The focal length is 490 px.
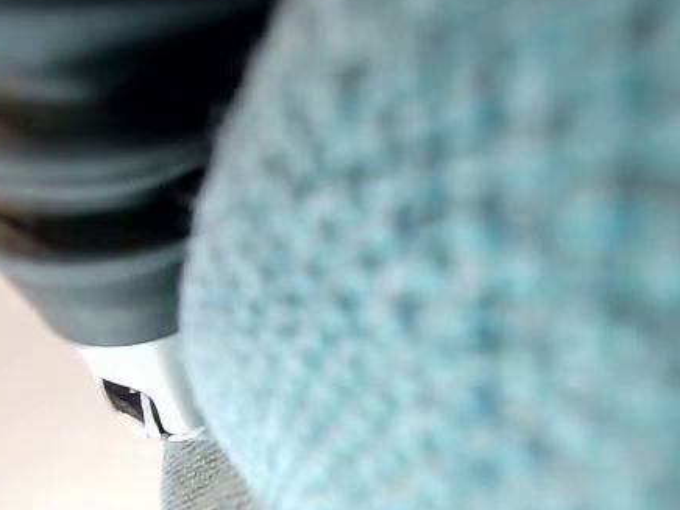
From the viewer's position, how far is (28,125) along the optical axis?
0.062 metres

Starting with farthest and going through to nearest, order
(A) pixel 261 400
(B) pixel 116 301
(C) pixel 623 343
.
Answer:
(B) pixel 116 301, (A) pixel 261 400, (C) pixel 623 343

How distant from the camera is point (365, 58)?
7.0 cm

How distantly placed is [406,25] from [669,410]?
53mm

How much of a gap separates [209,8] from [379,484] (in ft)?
0.246

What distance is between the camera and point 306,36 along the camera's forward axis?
0.187ft

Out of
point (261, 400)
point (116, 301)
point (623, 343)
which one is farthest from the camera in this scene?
point (116, 301)

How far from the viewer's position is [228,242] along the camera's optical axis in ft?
0.213

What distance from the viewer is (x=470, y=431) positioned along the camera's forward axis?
70mm

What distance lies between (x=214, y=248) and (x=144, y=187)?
0.015m

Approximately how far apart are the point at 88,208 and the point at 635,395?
0.248 feet

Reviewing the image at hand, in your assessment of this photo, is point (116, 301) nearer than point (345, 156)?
No

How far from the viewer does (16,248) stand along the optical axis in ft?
0.256

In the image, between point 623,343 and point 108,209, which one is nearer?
point 623,343

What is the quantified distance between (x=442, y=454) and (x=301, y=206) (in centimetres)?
4.4

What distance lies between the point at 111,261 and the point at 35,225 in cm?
1.3

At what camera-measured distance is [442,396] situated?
0.236 ft

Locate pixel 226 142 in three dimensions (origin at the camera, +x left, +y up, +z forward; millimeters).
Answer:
(14, 14, 60)

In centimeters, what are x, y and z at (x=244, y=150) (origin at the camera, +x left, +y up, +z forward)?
(1.1, 1.2, 5.8)

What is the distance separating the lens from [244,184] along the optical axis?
0.196ft

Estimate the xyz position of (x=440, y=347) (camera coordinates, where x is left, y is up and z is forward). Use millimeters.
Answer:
(-14, -13, 68)

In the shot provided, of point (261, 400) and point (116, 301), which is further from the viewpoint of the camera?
point (116, 301)

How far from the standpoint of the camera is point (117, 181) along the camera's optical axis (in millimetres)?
69
